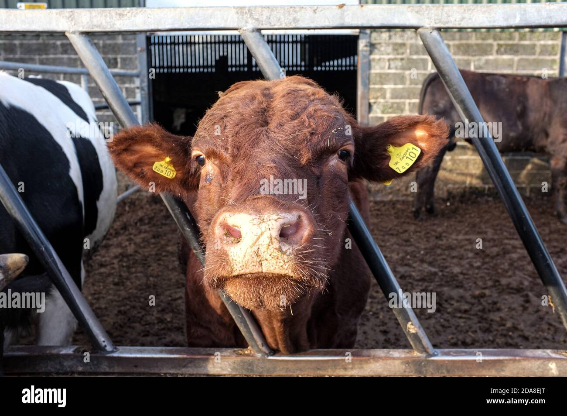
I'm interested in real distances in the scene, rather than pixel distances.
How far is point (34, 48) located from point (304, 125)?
23.2 feet

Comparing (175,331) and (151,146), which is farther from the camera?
(175,331)

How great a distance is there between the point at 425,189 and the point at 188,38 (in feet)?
17.1

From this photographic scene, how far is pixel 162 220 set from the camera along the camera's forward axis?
660 cm

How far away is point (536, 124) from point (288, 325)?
625 centimetres

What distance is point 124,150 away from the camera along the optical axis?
6.42 ft

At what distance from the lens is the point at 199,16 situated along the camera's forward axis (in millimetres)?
1760

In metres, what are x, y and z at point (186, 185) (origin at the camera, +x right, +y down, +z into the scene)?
(-0.38, -0.09, 2.04)

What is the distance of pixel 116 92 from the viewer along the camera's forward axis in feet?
6.07

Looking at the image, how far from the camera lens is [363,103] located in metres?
7.45

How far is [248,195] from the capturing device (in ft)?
4.83

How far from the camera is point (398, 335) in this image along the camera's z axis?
3592 millimetres

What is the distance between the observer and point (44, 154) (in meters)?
2.51

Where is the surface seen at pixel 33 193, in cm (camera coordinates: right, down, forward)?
(-110, -7, 231)

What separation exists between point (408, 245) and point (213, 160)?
420 centimetres

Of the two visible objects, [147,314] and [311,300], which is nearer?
[311,300]

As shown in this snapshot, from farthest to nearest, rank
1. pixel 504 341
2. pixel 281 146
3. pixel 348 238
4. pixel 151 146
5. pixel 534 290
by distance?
pixel 534 290, pixel 504 341, pixel 348 238, pixel 151 146, pixel 281 146

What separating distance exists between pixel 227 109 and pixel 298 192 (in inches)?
18.7

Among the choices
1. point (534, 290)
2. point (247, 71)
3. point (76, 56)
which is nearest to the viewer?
point (534, 290)

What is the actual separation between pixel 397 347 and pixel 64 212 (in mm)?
2184

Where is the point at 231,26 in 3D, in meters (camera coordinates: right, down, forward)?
(-0.18, -0.61, 1.77)

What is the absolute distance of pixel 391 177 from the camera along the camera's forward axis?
2.06 metres

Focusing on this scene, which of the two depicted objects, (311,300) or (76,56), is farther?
(76,56)
